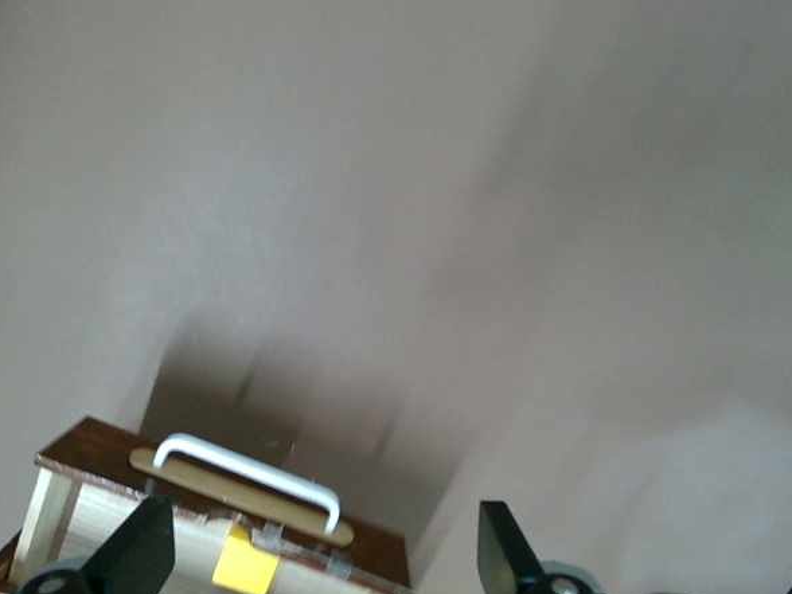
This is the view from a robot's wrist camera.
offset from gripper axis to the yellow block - 9.0 centimetres to the left and 18.4 centimetres down
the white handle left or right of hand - left
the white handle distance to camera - 44.0 centimetres
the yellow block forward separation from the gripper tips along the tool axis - 26.7 centimetres
